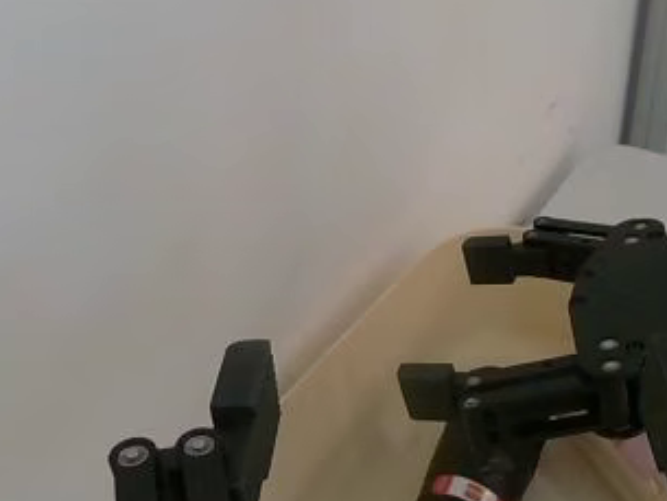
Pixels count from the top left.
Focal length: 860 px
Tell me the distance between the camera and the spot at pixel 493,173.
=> 0.496 m
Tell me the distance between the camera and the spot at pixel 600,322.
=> 0.245 m
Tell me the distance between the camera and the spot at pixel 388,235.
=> 0.409 m
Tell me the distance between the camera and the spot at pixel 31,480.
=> 0.265 m
